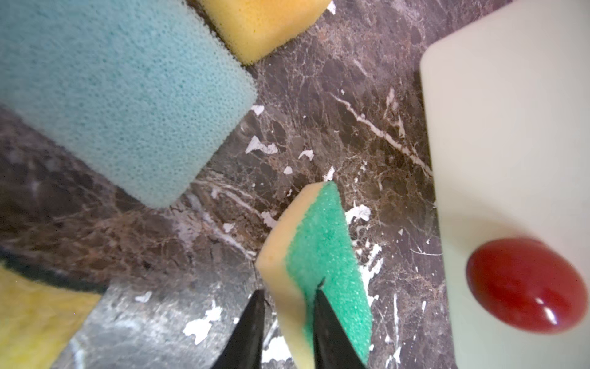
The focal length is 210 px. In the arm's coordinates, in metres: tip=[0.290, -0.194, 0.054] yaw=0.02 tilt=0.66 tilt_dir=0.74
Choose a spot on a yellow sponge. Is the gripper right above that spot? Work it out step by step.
Yellow sponge: pixel (257, 25)
Spot straight below the gripper: (288, 301)
Error right in the image: about -0.008 m
Error up in the image: about 0.120 m
Image right, in the arm's axes = (cos(yaw), sin(yaw)) = (cos(0.02), sin(0.02)) = (1.000, 0.020)
Image up, in the arm's axes = (-sin(yaw), cos(yaw)) = (-0.020, 1.000)
Move = error right * image right + error up * image up = -0.008 * (1.000, 0.020) + 0.120 * (-0.020, 1.000) = (-0.010, 0.120) m
New position = tip + move = (0.290, -0.194) + (-0.010, 0.120) = (0.280, -0.074) m
Distance to move = sqrt((-0.010)^2 + 0.120^2) = 0.120 m
Lined up (within 0.02 m)? 0.120 >= 0.02, so no
